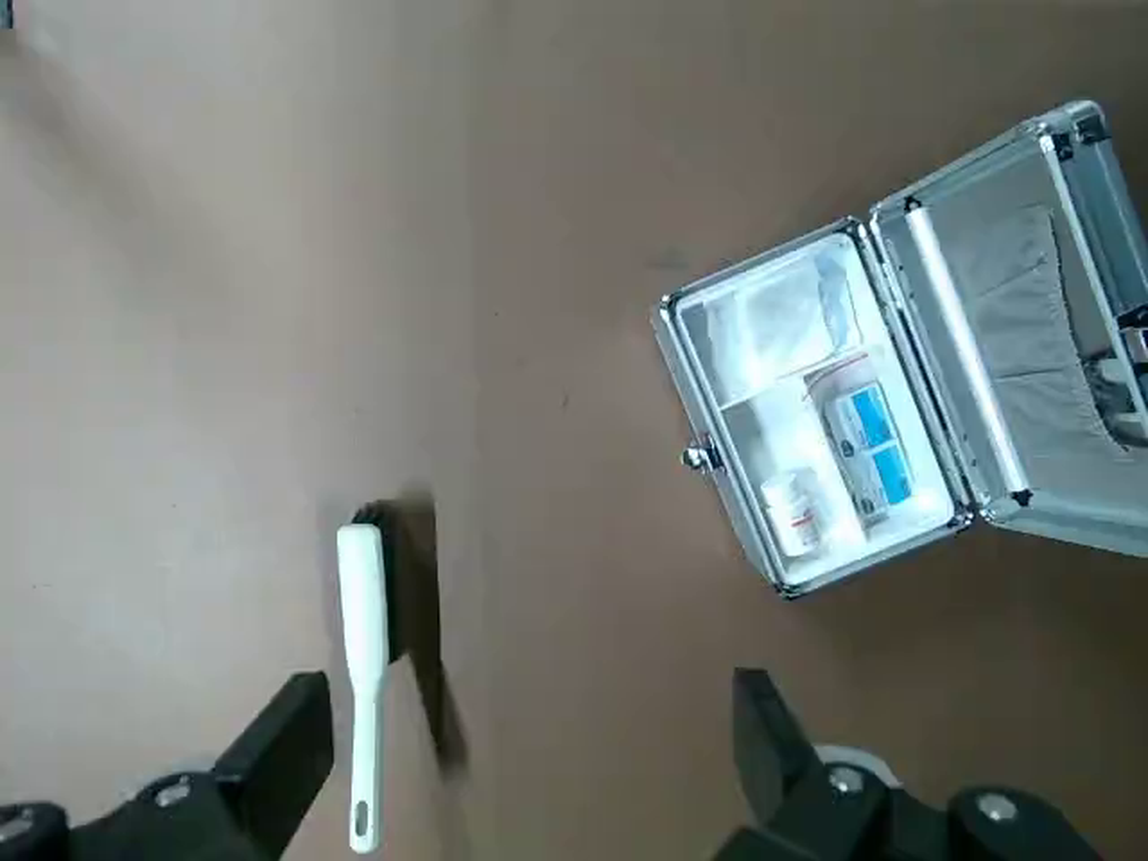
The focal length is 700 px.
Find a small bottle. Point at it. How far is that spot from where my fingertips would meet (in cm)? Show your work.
Where the fingertips would meet: pixel (538, 677), depth ~ 15.6 cm
Small bottle: pixel (786, 503), depth ~ 52.8 cm
Ahead = object depth - fingertip depth = 52.8 - 15.6 = 37.2 cm
Right of the fingertips ~ 16.9 cm
Down from the fingertips ~ -0.2 cm
Total distance = sqrt(ahead**2 + right**2 + down**2) = sqrt(37.2**2 + 16.9**2 + (-0.2)**2) = 40.9 cm
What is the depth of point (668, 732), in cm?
65.6
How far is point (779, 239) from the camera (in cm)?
61.6
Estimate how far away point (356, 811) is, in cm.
59.9
